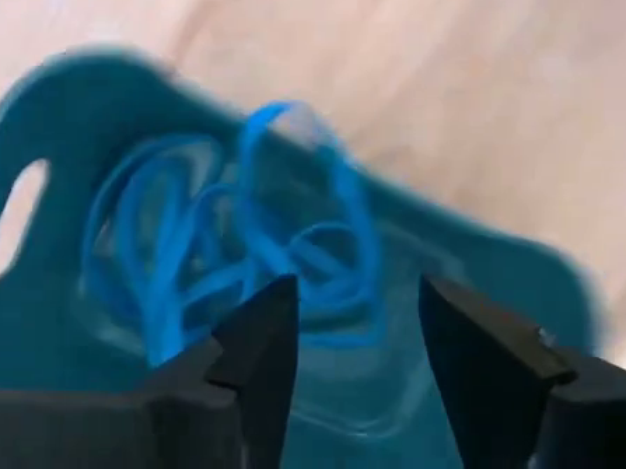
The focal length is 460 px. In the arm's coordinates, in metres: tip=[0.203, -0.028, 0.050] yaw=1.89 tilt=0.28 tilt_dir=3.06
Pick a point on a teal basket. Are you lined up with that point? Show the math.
Teal basket: at (6, 335)
Going straight down, the gripper lands at: (329, 262)
Gap right in the image ≈ -0.094 m
Gap up in the image ≈ -0.014 m
Image right, in the arm's axes = (cos(yaw), sin(yaw)) = (cos(1.89), sin(1.89)) = (-0.314, 0.949)
Image up, in the arm's axes = (-sin(yaw), cos(yaw)) = (-0.949, -0.314)
Move = gap right × image right + gap up × image up = -0.094 × (-0.314, 0.949) + (-0.014) × (-0.949, -0.314) = (0.043, -0.085) m
New position = tip + move = (0.203, -0.028) + (0.043, -0.085) = (0.246, -0.113) m
Length of the move = √(0.043² + (-0.085)²) = 0.095 m
Lined up (within 0.02 m)? 0.095 ≥ 0.02, so no
